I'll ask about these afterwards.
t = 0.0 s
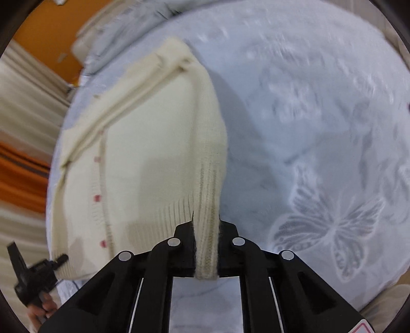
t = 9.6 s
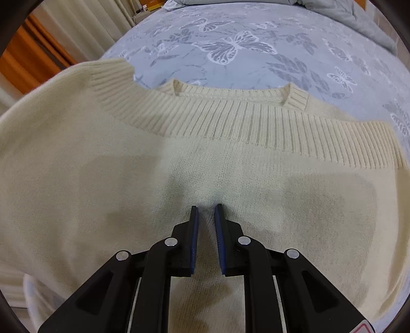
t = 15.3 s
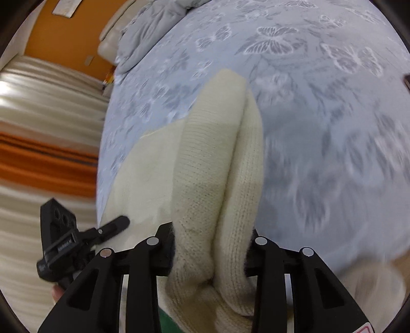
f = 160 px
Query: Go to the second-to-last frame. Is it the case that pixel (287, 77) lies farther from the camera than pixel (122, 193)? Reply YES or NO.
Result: YES
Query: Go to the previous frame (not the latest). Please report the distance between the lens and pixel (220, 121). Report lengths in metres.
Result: 0.153 metres
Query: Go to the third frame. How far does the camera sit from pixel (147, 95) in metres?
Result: 0.518 metres
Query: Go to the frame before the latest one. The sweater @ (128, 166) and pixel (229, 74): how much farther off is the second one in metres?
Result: 0.061 metres
